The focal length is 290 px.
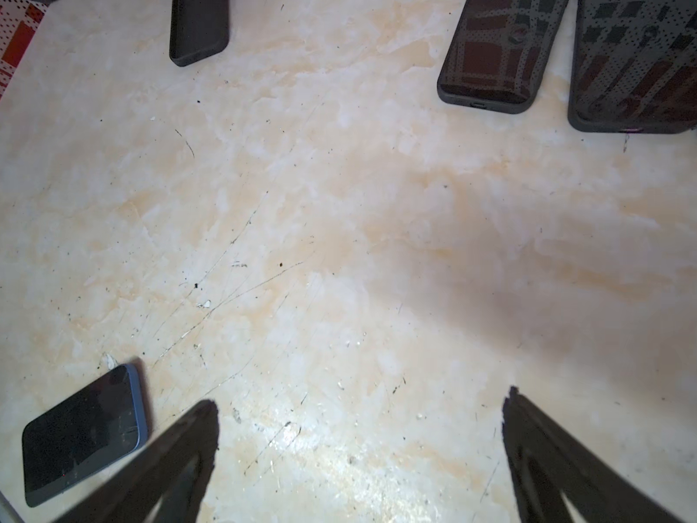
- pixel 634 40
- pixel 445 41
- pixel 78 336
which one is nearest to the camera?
pixel 634 40

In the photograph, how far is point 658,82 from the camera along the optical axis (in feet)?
0.597

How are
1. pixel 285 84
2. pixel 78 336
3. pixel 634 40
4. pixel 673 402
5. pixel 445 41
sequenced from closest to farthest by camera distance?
pixel 673 402
pixel 634 40
pixel 445 41
pixel 285 84
pixel 78 336

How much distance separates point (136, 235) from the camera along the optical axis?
31.6 centimetres

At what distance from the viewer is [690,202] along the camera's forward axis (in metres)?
0.172

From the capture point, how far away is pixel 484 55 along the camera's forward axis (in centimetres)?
22.2

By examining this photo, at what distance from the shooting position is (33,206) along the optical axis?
380 mm

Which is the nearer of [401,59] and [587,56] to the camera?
[587,56]

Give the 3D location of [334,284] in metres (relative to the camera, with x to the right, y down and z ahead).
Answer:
(-0.010, 0.017, 0.236)

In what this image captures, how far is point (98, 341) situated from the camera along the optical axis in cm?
30.5

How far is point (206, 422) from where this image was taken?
9.2 centimetres

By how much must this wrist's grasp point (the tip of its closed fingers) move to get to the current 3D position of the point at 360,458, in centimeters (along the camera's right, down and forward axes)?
(0.6, 8.1, 11.3)

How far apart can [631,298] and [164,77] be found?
48.3cm

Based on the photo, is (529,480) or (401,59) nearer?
(529,480)

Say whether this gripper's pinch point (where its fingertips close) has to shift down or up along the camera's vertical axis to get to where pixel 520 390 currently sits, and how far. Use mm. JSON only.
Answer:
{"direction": "down", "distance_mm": 29}

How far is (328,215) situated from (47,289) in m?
0.341

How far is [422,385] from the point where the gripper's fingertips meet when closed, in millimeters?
123

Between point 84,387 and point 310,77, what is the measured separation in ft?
1.179

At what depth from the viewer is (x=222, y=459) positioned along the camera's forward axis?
0.241m

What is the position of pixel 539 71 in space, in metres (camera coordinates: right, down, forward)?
(0.141, -0.132, 0.207)

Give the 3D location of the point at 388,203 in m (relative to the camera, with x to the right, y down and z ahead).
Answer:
(0.033, -0.044, 0.234)

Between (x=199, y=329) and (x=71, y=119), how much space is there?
34.3 cm

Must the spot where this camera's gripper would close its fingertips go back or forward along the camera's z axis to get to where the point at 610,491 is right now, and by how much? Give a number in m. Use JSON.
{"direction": "back", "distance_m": 0.037}

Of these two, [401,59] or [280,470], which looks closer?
[280,470]

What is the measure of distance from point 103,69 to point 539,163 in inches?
20.41

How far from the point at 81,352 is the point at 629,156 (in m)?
0.500

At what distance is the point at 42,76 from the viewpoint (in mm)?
429
